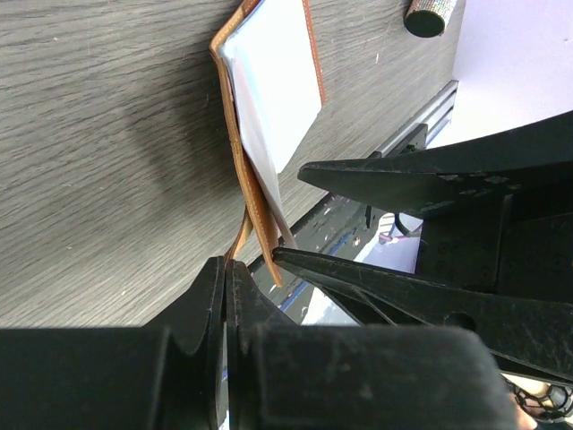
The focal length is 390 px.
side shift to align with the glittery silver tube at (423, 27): 7.7 inches right
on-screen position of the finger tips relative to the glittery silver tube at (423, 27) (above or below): below
